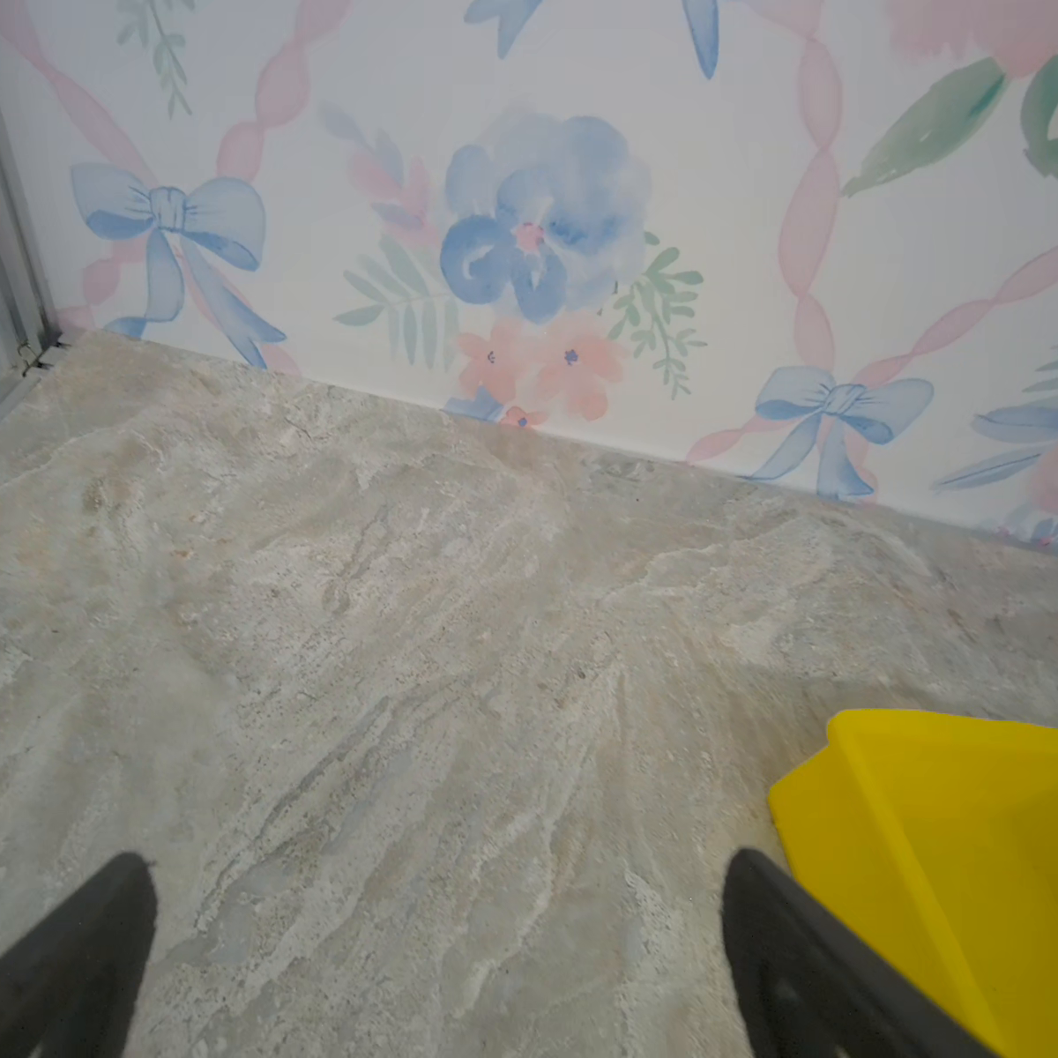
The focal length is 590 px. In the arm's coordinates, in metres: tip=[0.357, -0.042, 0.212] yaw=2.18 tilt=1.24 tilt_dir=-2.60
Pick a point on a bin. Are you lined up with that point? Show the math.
Bin: at (1035, 870)
Going straight down, the gripper lands at: (344, 1045)
Error right in the image ≈ 0.389 m
Error up in the image ≈ 0.076 m
Image right, in the arm's axes = (cos(yaw), sin(yaw)) = (cos(2.18), sin(2.18)) = (-0.572, 0.820)
Image up, in the arm's axes = (-sin(yaw), cos(yaw)) = (-0.820, -0.572)
Move = error right * image right + error up * image up = 0.389 * (-0.572, 0.820) + 0.076 * (-0.820, -0.572) = (-0.285, 0.276) m
New position = tip + move = (0.357, -0.042) + (-0.285, 0.276) = (0.072, 0.234) m
Length of the move = sqrt((-0.285)^2 + 0.276^2) = 0.397 m
Lined up (within 0.02 m)? 0.397 >= 0.02, so no
